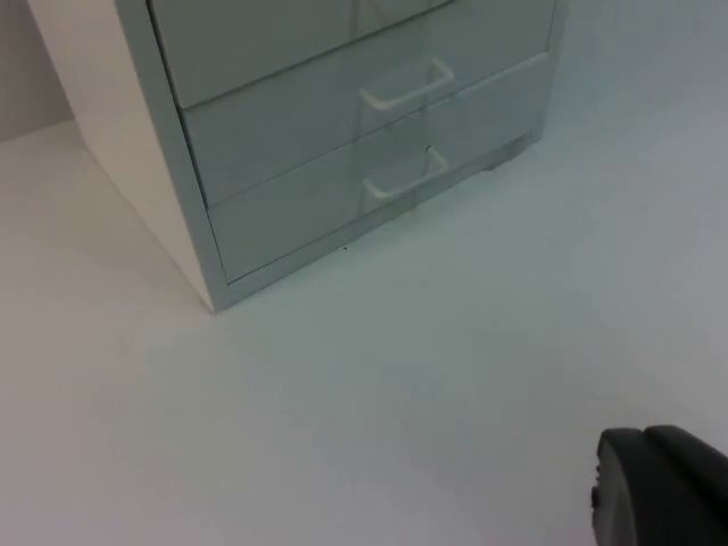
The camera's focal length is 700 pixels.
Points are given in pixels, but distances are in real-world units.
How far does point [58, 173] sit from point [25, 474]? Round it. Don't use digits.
Thirty-one centimetres
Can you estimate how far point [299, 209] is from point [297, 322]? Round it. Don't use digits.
Eight centimetres
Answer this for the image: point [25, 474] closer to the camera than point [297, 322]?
Yep
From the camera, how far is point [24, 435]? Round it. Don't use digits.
Forty-six centimetres
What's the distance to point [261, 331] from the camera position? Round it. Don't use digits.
Fifty-one centimetres
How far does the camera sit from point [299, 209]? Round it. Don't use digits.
Fifty-one centimetres
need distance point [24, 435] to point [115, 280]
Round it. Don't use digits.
Fourteen centimetres
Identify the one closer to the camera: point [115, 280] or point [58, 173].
Point [115, 280]
